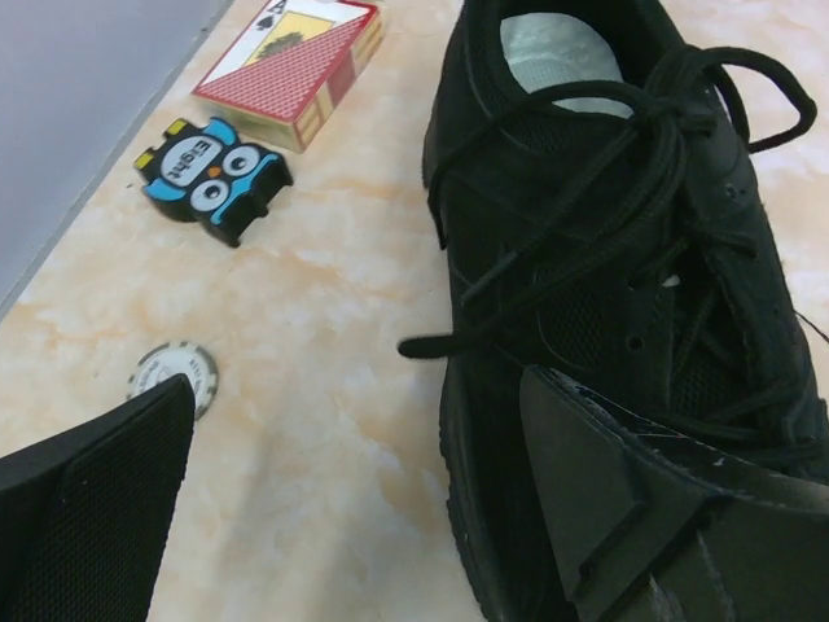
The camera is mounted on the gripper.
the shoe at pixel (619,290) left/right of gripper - Right.
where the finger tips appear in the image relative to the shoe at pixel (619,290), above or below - Below.
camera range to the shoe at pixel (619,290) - 126 mm.
